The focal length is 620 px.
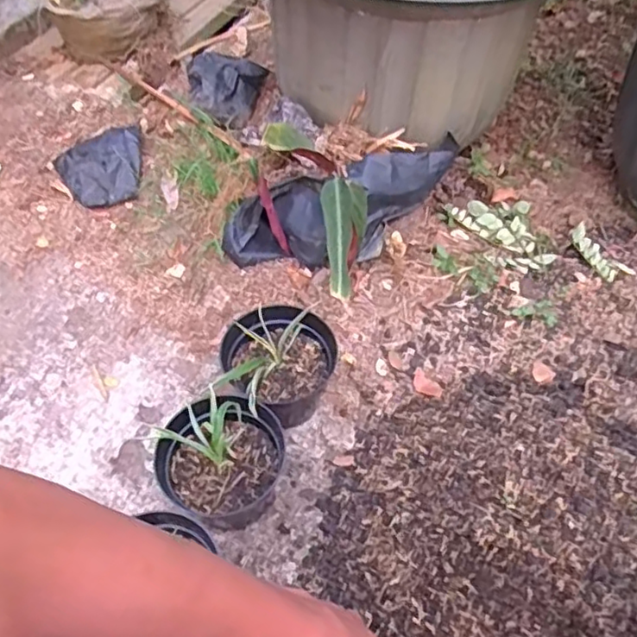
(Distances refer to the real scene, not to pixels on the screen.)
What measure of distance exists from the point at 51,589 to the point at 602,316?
784 mm

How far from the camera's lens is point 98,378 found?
0.811m

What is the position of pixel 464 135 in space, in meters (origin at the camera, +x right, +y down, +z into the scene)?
(0.218, -0.272, 0.930)

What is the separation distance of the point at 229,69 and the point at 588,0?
85.8 centimetres

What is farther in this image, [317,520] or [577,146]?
[577,146]

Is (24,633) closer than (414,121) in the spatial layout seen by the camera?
Yes

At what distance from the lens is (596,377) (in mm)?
768

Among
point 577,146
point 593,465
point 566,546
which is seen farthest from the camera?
point 577,146

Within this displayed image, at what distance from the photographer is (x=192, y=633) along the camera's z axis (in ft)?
0.891

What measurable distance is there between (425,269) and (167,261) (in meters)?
0.370

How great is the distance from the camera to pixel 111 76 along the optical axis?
1.283 m

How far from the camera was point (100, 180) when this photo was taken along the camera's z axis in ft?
3.243

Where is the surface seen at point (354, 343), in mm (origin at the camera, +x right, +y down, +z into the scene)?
(47, 32, 811)

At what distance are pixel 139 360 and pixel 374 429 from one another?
32.7 centimetres

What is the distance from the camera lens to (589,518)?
552 millimetres

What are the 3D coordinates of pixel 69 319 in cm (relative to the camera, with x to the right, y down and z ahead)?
(-34.9, 0.2, 87.6)

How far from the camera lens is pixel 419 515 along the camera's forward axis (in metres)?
0.599

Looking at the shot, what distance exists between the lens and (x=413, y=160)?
0.836 m

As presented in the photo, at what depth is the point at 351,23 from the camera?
78.1cm

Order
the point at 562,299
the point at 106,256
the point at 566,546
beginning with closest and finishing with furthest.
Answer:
the point at 566,546 < the point at 562,299 < the point at 106,256

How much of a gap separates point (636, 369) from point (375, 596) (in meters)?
0.435

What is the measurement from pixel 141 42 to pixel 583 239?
3.188 feet

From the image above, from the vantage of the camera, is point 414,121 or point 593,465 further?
point 414,121
